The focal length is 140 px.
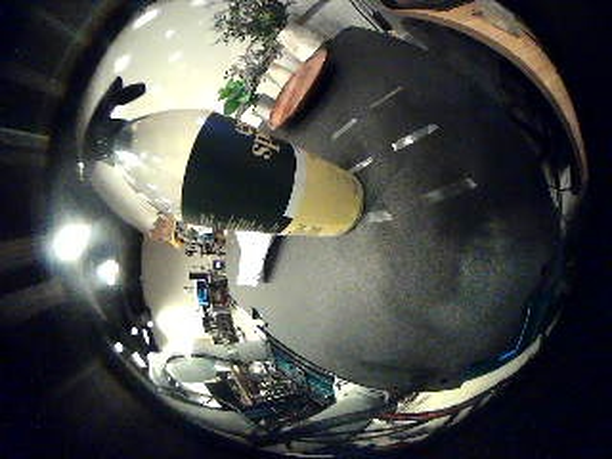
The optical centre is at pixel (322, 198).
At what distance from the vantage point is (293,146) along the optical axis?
0.11m

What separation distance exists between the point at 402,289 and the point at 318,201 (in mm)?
113

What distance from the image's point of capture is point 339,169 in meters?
0.14

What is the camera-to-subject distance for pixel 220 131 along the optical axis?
0.204 feet

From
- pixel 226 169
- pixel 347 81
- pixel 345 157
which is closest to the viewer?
pixel 226 169

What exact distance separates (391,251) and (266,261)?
278 millimetres

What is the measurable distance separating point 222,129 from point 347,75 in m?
0.29

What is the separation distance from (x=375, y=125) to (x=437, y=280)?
7.14 inches

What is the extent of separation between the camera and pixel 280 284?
242 millimetres

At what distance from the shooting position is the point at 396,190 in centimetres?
13.4

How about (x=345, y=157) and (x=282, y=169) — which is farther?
(x=345, y=157)

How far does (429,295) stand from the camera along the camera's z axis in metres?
0.09

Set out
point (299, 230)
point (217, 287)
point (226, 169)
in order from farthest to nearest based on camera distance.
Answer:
point (217, 287)
point (299, 230)
point (226, 169)

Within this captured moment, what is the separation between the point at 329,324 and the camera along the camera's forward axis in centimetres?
14.9

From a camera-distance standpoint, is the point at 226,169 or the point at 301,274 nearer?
the point at 226,169

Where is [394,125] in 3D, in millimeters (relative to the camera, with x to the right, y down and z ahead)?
(79, -81, 147)

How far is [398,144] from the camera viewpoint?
0.14 meters

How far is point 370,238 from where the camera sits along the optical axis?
0.473ft

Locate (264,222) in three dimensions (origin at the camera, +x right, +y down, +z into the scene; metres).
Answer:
(-0.041, 0.018, 0.090)

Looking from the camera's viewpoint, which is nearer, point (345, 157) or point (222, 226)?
point (222, 226)

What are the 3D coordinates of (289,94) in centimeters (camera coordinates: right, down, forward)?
(-10.7, -28.9, 35.2)

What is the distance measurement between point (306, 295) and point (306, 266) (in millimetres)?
46

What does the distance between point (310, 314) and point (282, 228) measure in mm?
170
